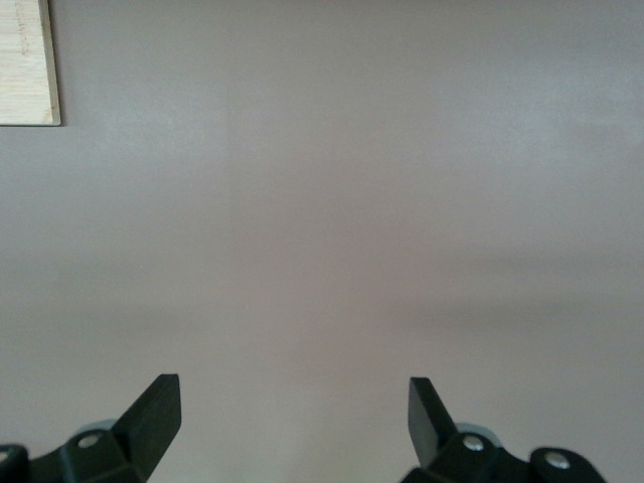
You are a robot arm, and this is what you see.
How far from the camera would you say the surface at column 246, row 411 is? 62.2 centimeters
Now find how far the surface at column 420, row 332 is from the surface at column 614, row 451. 37.7 centimeters
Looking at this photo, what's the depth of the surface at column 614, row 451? 62.1 centimeters
